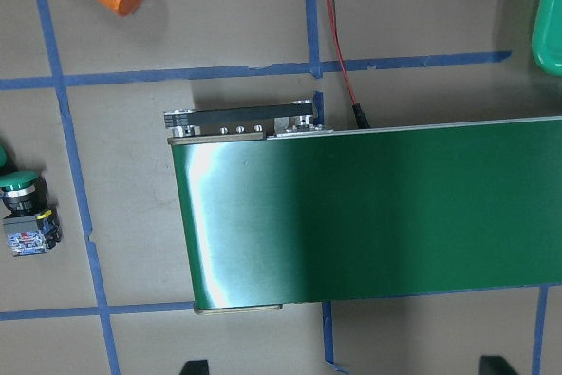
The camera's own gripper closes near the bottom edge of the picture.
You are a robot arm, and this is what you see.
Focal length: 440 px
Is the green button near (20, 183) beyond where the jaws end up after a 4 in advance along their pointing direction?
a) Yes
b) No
a
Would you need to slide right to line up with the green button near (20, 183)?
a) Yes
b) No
b
